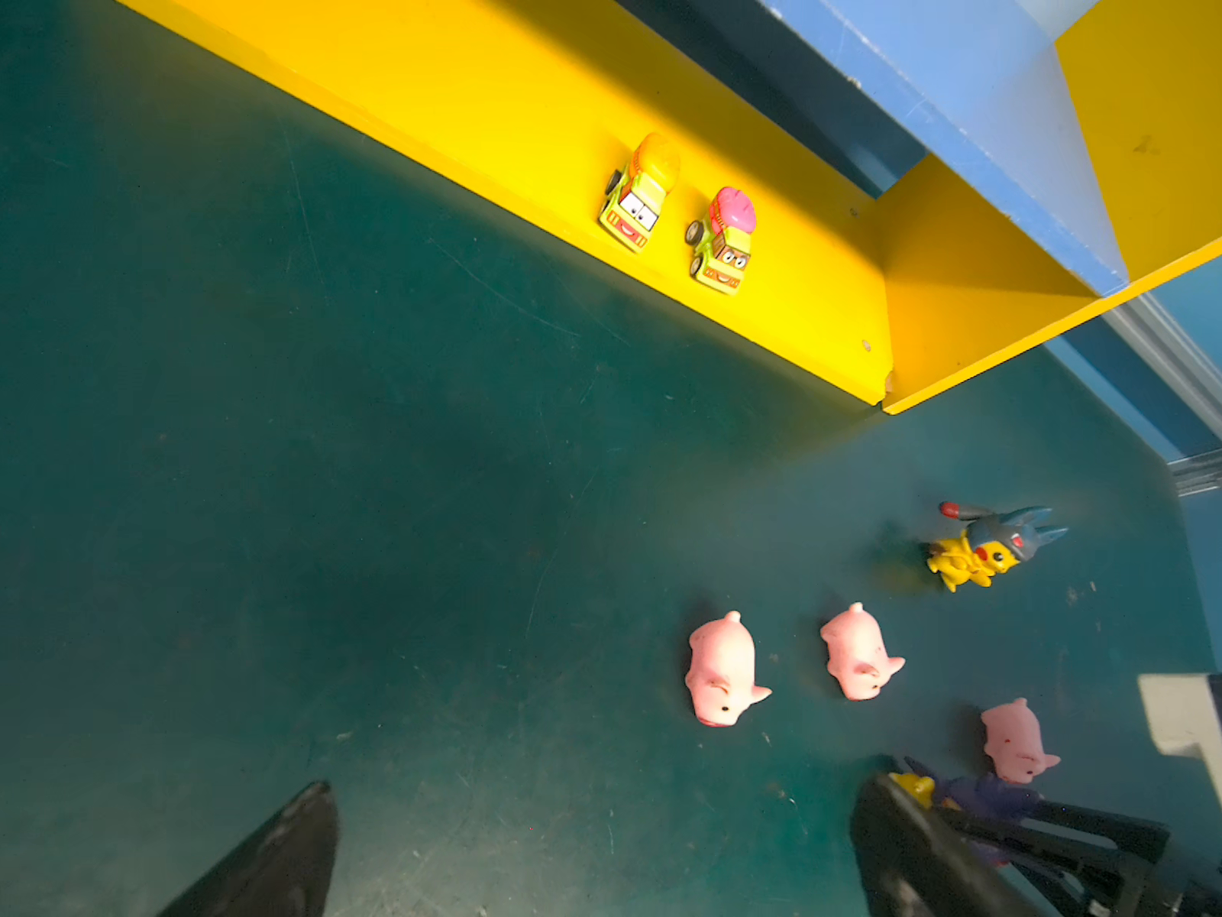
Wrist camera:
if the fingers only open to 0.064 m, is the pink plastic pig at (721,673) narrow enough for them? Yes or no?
yes

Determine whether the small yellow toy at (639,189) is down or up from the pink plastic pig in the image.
up

